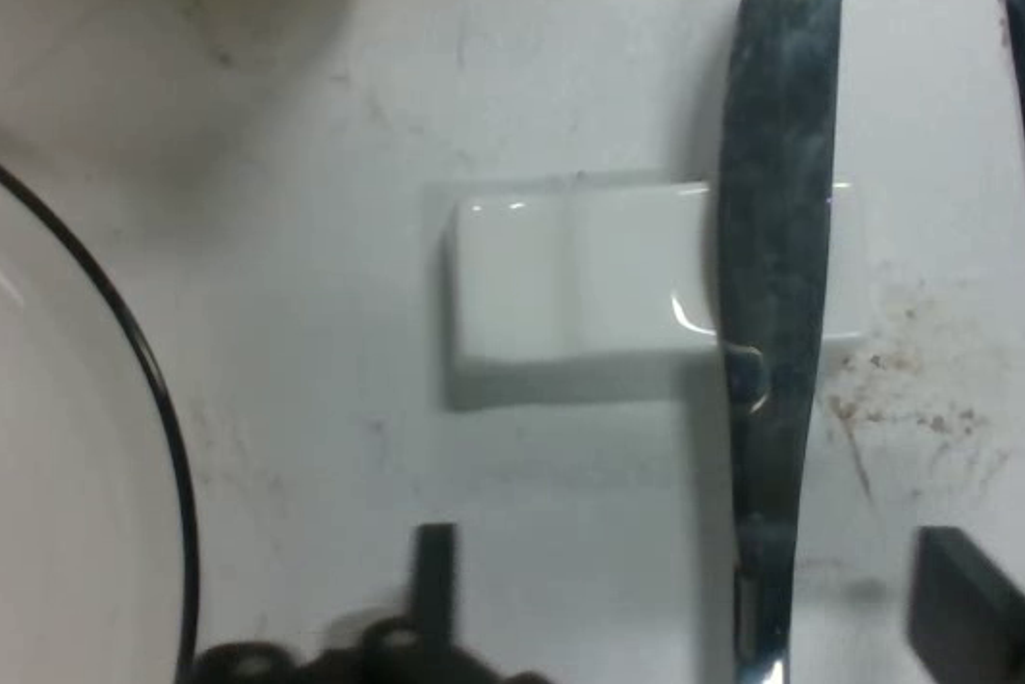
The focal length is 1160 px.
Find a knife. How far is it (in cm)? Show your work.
Location: (775, 178)
Endpoints: (720, 318), (822, 324)
Size in the image = sqrt((822 - 720)^2 + (324 - 318)^2) = 102 px
True size: about 1.7 cm
Distance from the camera = focal length * true size / size in the image = 1160 * 1.7 / 102 = 19.3 cm
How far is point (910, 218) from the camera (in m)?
0.21
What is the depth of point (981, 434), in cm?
20.9
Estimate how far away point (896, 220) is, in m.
0.21
